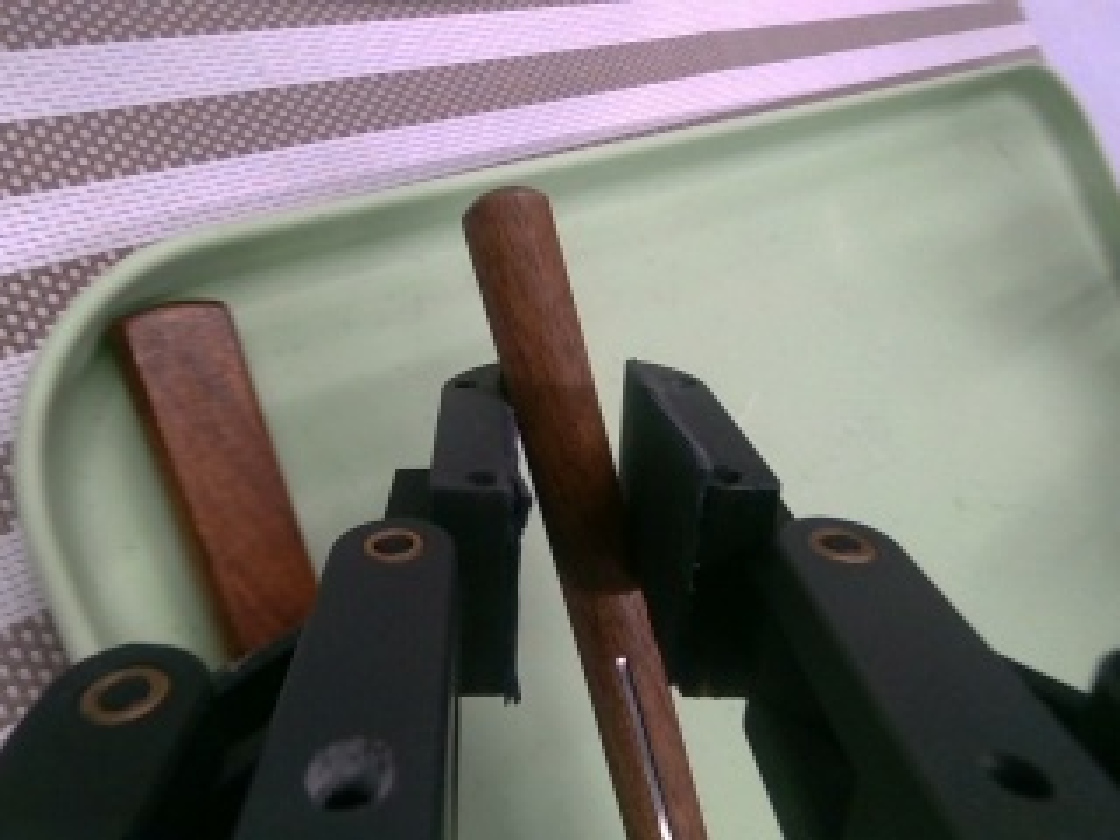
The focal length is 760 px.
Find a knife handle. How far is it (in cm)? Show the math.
Position in the image: (201, 435)
Edges: (170, 489), (273, 455)
Size in the image = √((273 - 170)² + (489 - 455)²) = 108 px
Real size ≈ 1.4 cm
Distance from the camera = focal length × real size / size in the image = 760 × 1.4 / 108 = 9.9 cm
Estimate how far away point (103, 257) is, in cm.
11.5
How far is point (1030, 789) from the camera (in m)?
0.05
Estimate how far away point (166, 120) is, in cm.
12.5
